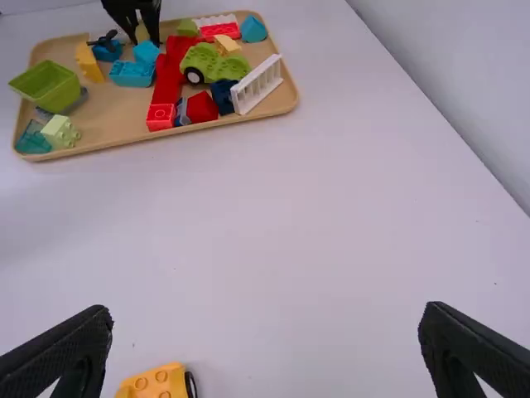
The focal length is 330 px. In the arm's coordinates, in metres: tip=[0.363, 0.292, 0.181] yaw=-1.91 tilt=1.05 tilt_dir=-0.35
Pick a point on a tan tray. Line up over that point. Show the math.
Tan tray: pixel (109, 120)
Where the gripper would land: (266, 387)
Error right in the picture ≈ -0.214 m
Error up in the picture ≈ 0.317 m
Picture right, in the arm's axes = (cos(yaw), sin(yaw)) = (cos(-1.91), sin(-1.91)) = (-0.333, -0.943)
Picture up, in the arm's axes = (-sin(yaw), cos(yaw)) = (0.943, -0.333)
Move = error right × picture right + error up × picture up = -0.214 × (-0.333, -0.943) + 0.317 × (0.943, -0.333) = (0.370, 0.096) m
Goal = tip + move = (0.363, 0.292) + (0.370, 0.096) = (0.733, 0.388) m
Length of the move = √(0.370² + 0.096²) = 0.382 m
Already lined up (within 0.02 m)? 0.382 ≥ 0.02, so no
